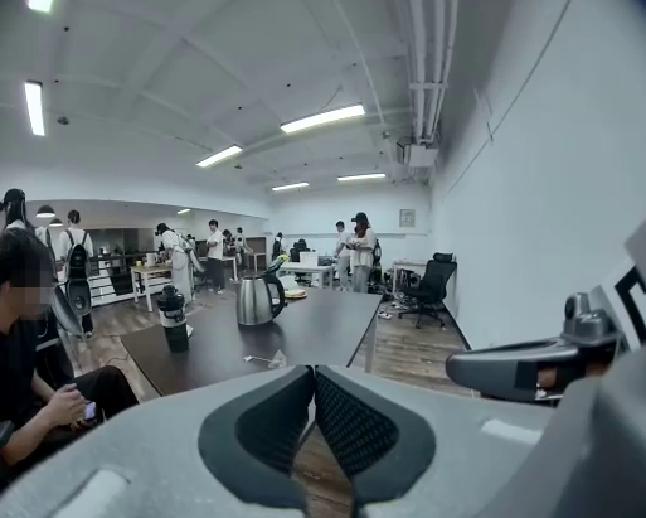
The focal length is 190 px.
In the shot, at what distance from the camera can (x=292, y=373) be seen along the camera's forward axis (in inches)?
3.56

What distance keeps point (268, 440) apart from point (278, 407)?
0.051ft

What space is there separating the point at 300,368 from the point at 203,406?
56mm

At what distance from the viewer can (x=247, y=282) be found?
70.1cm

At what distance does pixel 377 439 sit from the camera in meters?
0.053

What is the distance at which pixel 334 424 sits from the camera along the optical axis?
0.076 meters

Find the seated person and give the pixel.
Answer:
(5, 359)

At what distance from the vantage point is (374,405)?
5.8cm

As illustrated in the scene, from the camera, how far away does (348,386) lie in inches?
2.94

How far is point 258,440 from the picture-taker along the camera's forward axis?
0.178ft

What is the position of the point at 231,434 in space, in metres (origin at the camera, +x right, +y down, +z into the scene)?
(-0.029, 0.054, 0.042)

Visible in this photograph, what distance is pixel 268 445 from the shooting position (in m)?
0.058

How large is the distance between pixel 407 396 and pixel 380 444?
0.84 inches

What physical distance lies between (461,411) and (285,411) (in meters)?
0.077

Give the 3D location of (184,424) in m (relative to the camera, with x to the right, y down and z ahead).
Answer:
(-0.047, 0.055, 0.041)
